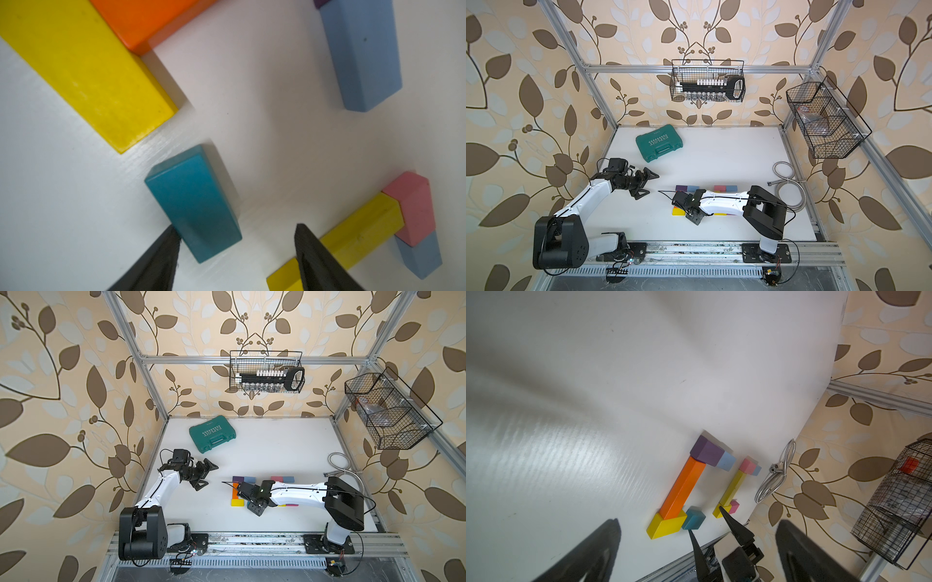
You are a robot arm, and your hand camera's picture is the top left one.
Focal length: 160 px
[request] The wide yellow block at (x=88, y=68) is on the left or the right of the end effector?
[reply] Left
[request] The teal block at (x=194, y=201) is on the left or the right of the end effector?
[reply] Left
[request] How far does the hand have to reach forward to get level with the wide yellow block at (x=88, y=68) in mm?
[reply] 7 mm
[request] Checking: how far is the teal block at (x=194, y=201) from my camera right now in mm?
[reply] 90 mm
[request] From the gripper's perspective, how far above or below its aim is the wide yellow block at (x=88, y=68) in mm?
[reply] 84 mm up
